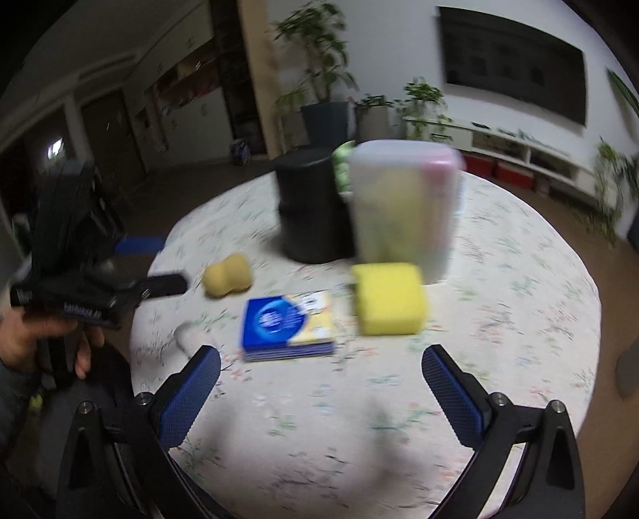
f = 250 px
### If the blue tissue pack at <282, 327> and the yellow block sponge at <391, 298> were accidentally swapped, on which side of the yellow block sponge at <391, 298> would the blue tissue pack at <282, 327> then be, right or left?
Right

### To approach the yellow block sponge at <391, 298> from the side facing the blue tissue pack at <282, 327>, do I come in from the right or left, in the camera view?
Left

